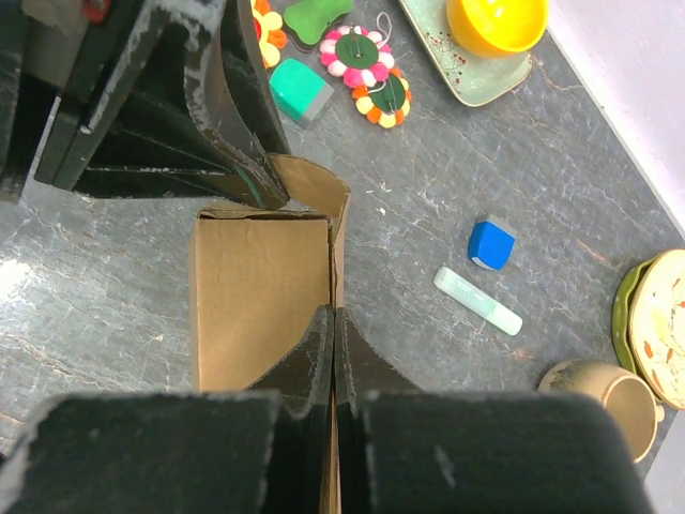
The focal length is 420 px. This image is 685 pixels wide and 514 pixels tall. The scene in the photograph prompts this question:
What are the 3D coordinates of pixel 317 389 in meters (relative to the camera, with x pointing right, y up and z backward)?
(-0.004, -0.025, -0.079)

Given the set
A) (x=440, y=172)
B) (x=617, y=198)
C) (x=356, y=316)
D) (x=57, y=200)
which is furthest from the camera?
(x=617, y=198)

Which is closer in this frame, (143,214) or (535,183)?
(143,214)

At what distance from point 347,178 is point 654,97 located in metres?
0.437

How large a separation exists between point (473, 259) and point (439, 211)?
0.063 metres

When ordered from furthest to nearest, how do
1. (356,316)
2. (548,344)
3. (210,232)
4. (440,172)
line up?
(548,344) > (440,172) > (356,316) > (210,232)

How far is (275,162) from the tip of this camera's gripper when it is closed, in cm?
6.3

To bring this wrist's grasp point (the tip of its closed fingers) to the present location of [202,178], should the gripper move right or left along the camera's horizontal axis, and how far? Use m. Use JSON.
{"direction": "left", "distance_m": 0.049}

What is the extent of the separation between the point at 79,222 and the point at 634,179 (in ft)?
2.176

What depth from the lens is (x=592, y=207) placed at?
53.7 cm

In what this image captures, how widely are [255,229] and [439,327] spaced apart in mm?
297

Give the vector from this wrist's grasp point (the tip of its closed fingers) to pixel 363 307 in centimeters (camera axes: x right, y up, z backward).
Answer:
(2.4, -2.7, -25.4)

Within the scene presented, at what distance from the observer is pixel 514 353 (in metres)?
0.470

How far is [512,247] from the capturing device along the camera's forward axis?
454 mm

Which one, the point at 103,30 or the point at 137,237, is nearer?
the point at 103,30

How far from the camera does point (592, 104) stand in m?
0.552

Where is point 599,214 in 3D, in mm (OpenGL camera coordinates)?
(338, 56, -541)

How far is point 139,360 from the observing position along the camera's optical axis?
32.7cm

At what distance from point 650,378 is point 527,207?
0.864 feet

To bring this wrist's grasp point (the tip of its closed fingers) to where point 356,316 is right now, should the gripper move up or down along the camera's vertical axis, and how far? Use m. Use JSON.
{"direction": "down", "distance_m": 0.035}

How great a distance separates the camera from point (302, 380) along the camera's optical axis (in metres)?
0.084

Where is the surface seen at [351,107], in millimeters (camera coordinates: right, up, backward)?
(11, 149, -415)

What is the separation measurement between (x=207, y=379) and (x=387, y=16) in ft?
1.338

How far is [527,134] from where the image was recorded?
0.503 m

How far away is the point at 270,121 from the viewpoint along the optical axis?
15.3 centimetres

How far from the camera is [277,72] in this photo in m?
0.369

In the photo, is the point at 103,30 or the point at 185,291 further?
the point at 185,291
